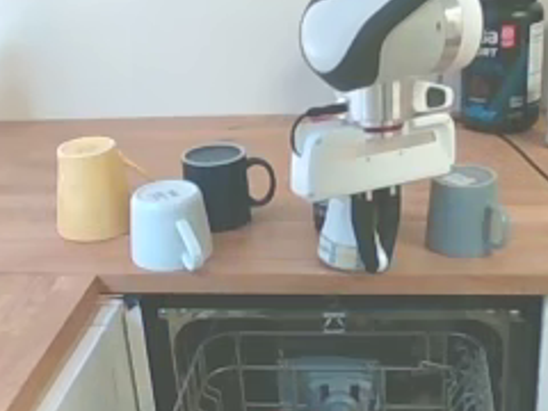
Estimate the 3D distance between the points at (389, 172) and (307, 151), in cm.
10.8
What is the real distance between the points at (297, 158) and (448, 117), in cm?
18.3
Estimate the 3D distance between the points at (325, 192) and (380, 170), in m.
0.07
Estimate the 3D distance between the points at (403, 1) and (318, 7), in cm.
10.0
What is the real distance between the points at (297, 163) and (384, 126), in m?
0.10
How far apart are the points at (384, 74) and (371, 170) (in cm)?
17.0
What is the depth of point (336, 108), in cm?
95.4
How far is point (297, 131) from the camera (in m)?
0.94
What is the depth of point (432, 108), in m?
0.97
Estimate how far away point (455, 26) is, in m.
0.83
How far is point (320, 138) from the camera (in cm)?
93.4
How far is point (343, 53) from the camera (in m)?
0.80
